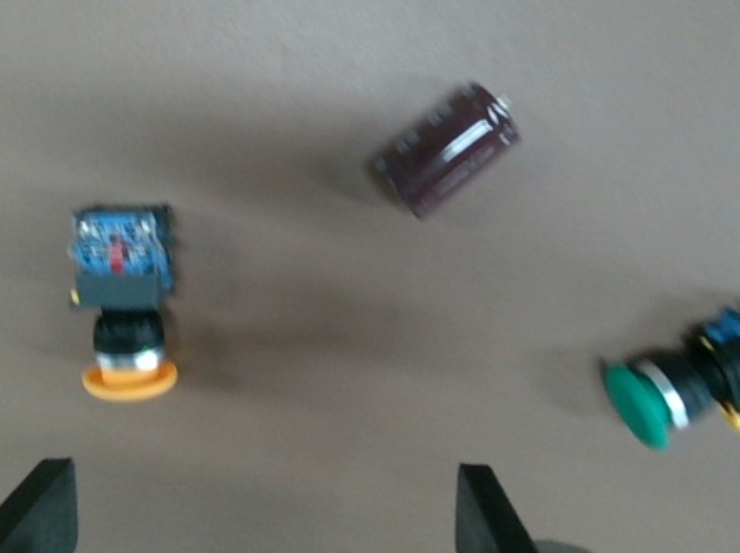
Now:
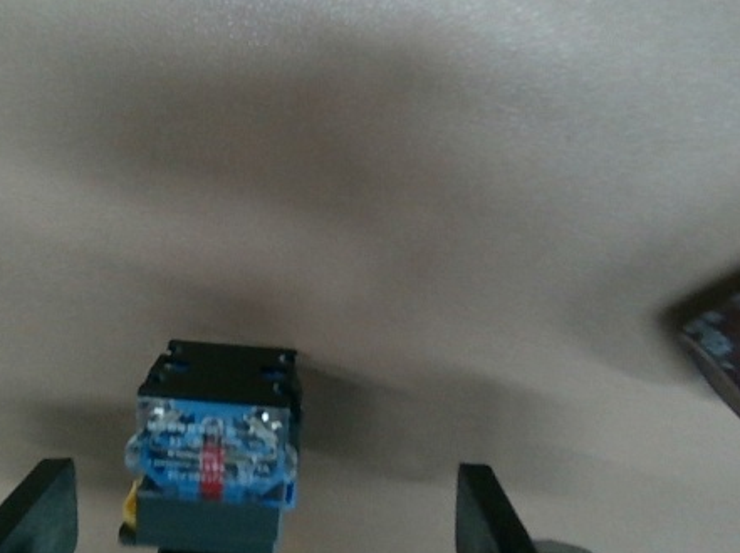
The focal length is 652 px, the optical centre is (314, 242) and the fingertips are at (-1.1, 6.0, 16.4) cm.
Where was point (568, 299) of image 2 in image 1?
[321, 163]
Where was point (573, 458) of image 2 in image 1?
[337, 256]
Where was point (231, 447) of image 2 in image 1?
[125, 242]
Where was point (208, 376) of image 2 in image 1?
[111, 206]
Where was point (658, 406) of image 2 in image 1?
[376, 217]
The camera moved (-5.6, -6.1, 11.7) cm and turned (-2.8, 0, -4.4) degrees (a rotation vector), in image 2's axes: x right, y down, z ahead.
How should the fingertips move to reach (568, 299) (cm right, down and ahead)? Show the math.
Same point in image 1: (321, 163)
Lens distortion: small
Corrected for the turn = (321, 163) rotated by (2.8, 0, 4.4) degrees = (328, 131)
Shift in x = 328 - 568 = -240 px
Pixels from centre = 328 - 314 = 14 px
Depth = (focal length * move right - pixels from centre * move ahead) / shift = (652 * (-5.6) - 14 * 11.7) / (-240) = (-3651.2 - 163.8) / (-240) = -3815 / (-240) = 15.9 cm
Right of the camera = (x - centre x) * depth / focal length = (568 - 314) * 15.9 / 652 = 6.2 cm
Down from the camera = (y - centre y) * depth / focal length = (299 - 242) * 15.9 / 652 = 1.4 cm
Offset = (right, down, depth) - fingertips = (6.2, 1.4, 15.9) - (-1.1, 6.0, 16.4) = (7.3, -4.6, -0.5) cm
Is that point where the fingertips would close? no
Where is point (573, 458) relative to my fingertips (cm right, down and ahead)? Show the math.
Same point in image 1: (337, 256)
Lens distortion: small
Corrected for the turn = (337, 256) rotated by (2.8, 0, 4.4) degrees = (337, 226)
Shift in x = 337 - 573 = -236 px
Pixels from centre = 337 - 314 = 23 px
Depth = (focal length * move right - pixels from centre * move ahead) / shift = (652 * (-5.6) - 23 * 11.7) / (-236) = (-3651.2 - 269.1) / (-236) = -3920.3 / (-236) = 16.6 cm
Right of the camera = (x - centre x) * depth / focal length = (573 - 314) * 16.6 / 652 = 6.6 cm
Down from the camera = (y - centre y) * depth / focal length = (458 - 242) * 16.6 / 652 = 5.5 cm
Offset = (right, down, depth) - fingertips = (6.6, 5.5, 16.6) - (-1.1, 6.0, 16.4) = (7.7, -0.5, 0.2) cm
Is that point where the fingertips would close? no
